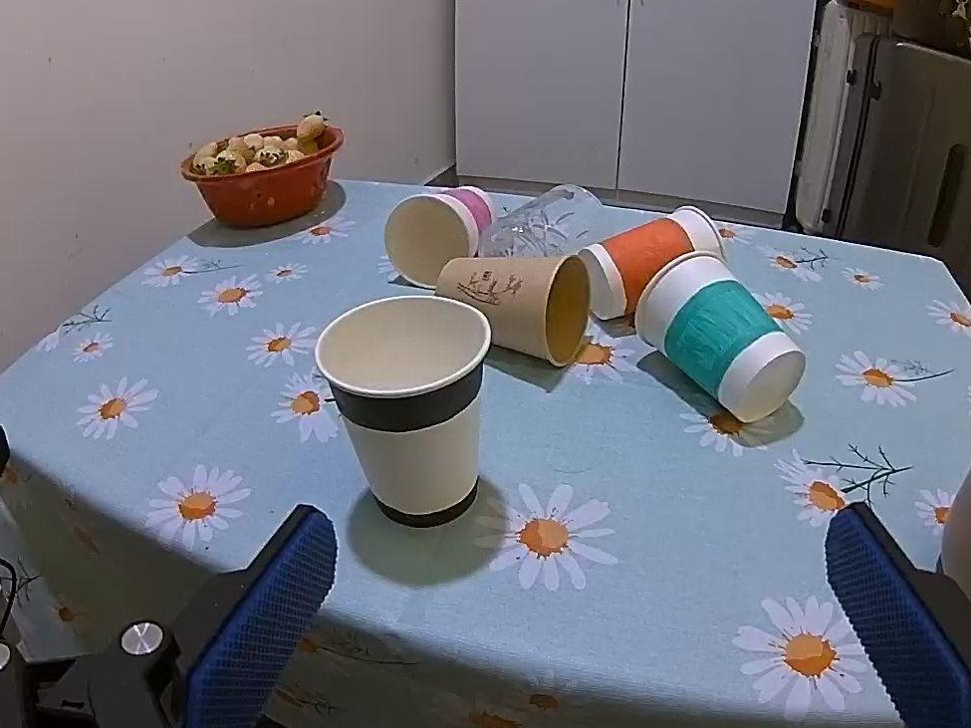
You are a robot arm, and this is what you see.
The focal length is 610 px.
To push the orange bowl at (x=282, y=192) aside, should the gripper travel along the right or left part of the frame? Left.
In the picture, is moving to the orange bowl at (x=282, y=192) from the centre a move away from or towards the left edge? Towards.
